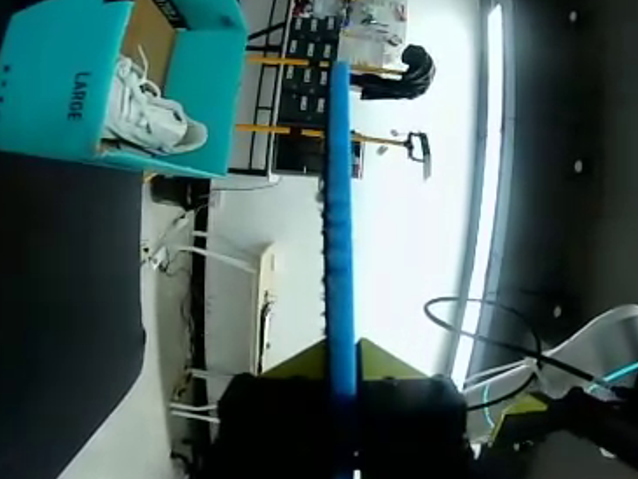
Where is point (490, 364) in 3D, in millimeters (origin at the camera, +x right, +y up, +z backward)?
(1564, -1194, -3025)

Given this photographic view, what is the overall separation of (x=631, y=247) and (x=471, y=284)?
4.791 feet

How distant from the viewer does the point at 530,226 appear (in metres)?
2.964

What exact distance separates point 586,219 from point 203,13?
3.294 metres

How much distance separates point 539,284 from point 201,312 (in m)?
3.203

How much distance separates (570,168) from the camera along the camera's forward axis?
280.5cm

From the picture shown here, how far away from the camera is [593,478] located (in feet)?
6.318

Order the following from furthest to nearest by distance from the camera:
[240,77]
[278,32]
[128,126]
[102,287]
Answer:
[278,32], [240,77], [102,287], [128,126]

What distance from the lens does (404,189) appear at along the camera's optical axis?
3.132 metres

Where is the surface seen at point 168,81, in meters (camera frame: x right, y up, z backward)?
(-0.282, 0.284, -0.594)

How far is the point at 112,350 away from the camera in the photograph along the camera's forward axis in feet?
1.719

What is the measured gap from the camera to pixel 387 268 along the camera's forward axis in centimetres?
320.9

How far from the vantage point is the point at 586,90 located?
8.217 feet

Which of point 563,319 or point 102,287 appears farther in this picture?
point 563,319

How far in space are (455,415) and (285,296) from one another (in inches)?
126.01

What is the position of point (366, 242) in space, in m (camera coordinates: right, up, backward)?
(0.408, -0.023, -3.174)

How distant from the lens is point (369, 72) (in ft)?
7.932

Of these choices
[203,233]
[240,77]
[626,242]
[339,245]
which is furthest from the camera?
[203,233]

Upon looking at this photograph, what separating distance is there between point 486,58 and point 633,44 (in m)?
1.478

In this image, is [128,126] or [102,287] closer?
[128,126]

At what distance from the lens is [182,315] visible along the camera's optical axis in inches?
119.32

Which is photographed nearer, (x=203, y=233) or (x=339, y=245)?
(x=339, y=245)

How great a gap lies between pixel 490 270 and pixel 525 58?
6.645ft
